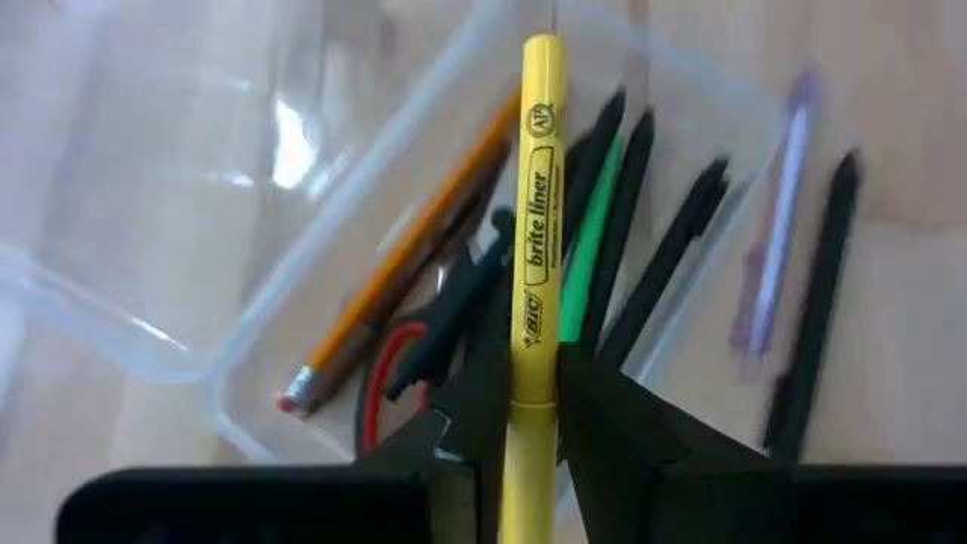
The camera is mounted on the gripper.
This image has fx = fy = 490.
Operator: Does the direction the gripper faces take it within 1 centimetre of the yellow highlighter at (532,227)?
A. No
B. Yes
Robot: A.
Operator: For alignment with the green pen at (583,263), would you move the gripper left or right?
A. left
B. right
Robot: B.
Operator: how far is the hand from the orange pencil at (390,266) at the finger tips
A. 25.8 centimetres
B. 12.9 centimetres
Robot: B.
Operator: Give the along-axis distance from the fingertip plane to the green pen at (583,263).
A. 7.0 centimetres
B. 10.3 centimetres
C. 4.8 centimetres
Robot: B.
